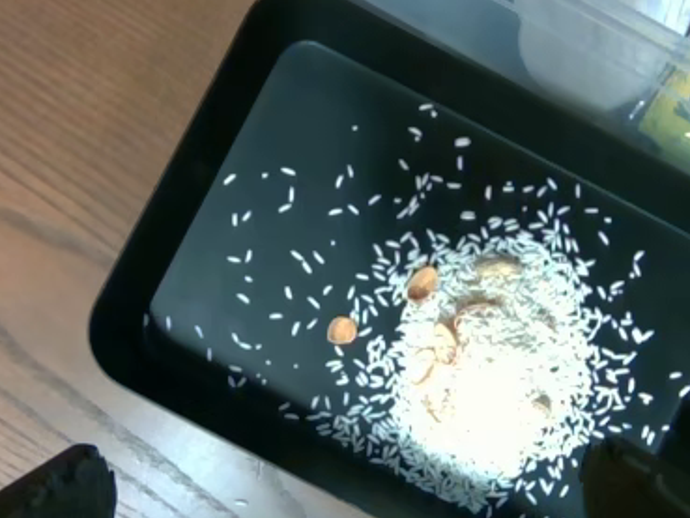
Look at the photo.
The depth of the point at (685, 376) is 29.1 cm.
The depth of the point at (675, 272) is 29.2 cm.
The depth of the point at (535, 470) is 28.8 cm.
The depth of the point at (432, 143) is 29.1 cm.
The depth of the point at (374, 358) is 28.8 cm.
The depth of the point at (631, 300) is 29.1 cm.
